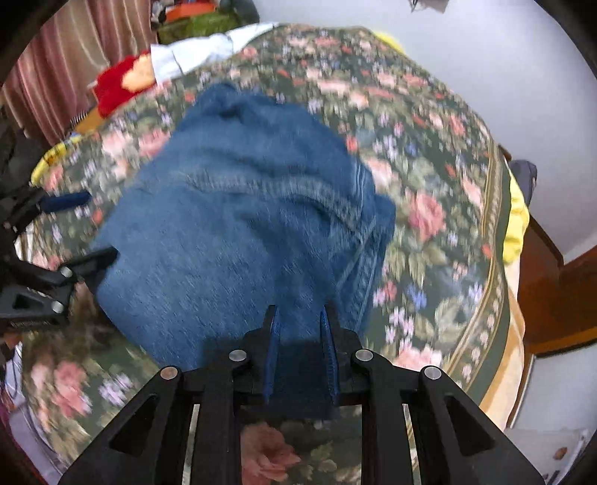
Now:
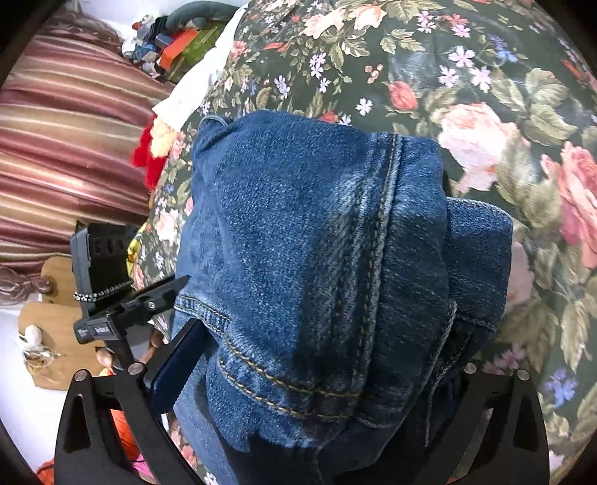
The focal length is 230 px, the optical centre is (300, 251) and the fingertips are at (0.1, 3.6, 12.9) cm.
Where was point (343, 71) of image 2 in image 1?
[327, 119]
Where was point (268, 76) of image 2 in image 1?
[274, 91]
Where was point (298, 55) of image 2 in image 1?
[303, 92]
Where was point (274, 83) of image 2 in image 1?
[275, 96]
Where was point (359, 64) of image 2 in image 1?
[339, 122]
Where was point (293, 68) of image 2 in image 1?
[295, 98]
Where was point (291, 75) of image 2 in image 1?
[291, 100]
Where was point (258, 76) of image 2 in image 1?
[263, 84]
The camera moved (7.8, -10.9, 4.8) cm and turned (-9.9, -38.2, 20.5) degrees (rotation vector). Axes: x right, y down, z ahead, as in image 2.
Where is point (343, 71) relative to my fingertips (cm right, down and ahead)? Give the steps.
In image 1: (327, 119)
Lens distortion: too large to triangulate
Estimated depth ≈ 12.3 cm
Right of the camera ≈ 3.0 cm
Down from the camera ≈ -12.7 cm
Offset = (right, down, depth) - fingertips = (3.0, -12.7, 12.3) - (0.1, 3.6, 12.9) = (2.9, -16.3, -0.6) cm
Would closing now pinch that exact spot? no
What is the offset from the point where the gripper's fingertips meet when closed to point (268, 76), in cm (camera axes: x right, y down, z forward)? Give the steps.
In image 1: (274, 91)
Lens distortion: too large to triangulate
Estimated depth ≈ 19.5 cm
Right of the camera ≈ -3.5 cm
Down from the camera ≈ -19.2 cm
Offset = (right, down, depth) - fingertips = (-3.5, -19.2, 19.5) - (0.1, 3.6, 12.9) = (-3.6, -22.8, 6.6) cm
Would closing now pinch that exact spot? no
